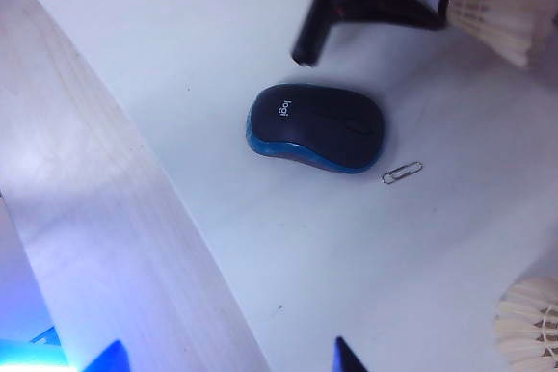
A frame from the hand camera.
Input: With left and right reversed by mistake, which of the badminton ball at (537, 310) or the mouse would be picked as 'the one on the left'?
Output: the badminton ball
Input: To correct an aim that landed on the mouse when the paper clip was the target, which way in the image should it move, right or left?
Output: right
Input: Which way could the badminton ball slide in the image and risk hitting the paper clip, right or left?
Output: left
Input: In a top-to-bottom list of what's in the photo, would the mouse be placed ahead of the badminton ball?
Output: yes
